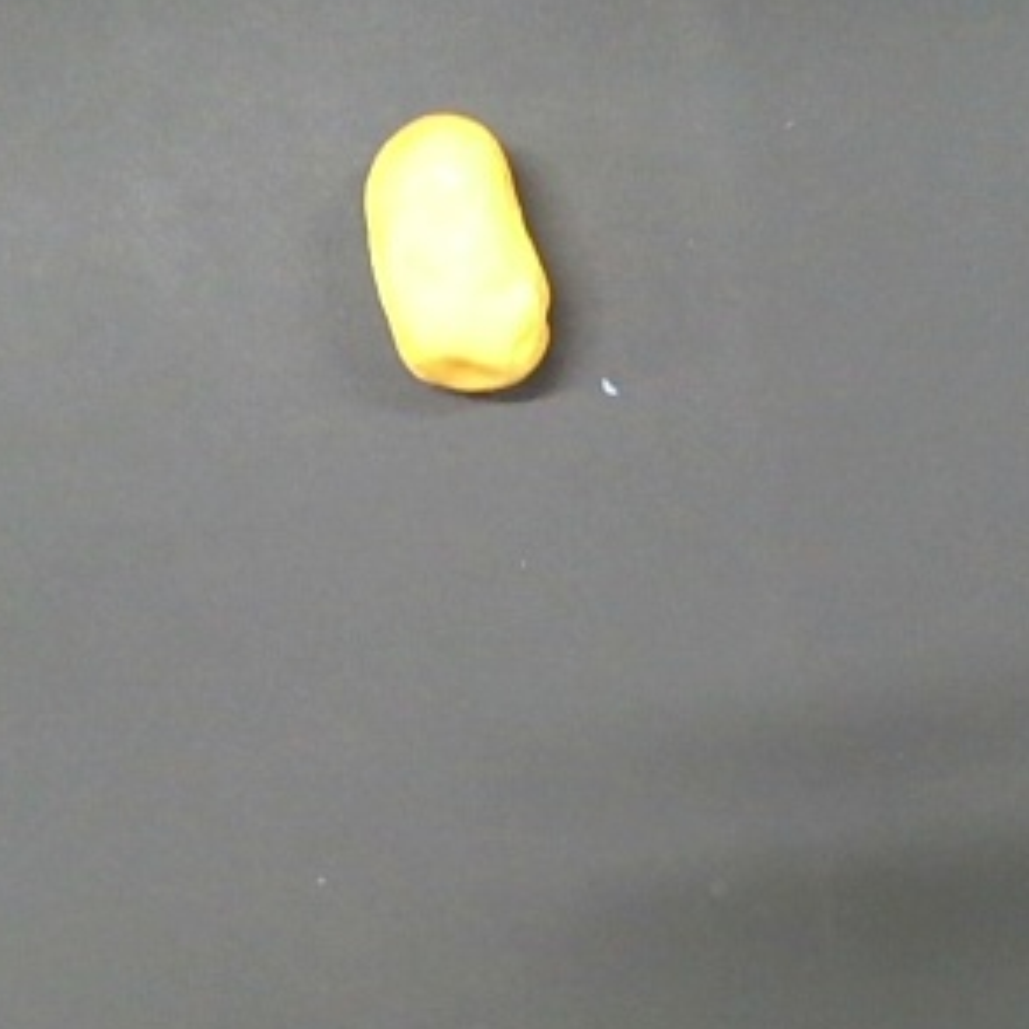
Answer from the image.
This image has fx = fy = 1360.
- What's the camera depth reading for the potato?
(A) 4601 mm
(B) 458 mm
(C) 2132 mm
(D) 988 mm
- (B)
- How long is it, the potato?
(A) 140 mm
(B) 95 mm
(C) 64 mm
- (B)
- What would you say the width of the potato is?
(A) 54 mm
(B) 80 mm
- (A)
